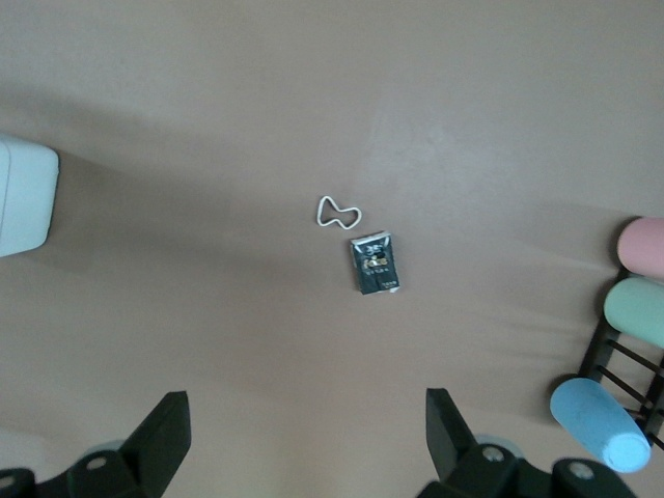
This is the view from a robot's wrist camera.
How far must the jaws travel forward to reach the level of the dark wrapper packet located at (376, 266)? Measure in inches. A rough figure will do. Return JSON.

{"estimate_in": 14}

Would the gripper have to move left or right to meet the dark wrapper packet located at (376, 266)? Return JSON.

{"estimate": "right"}

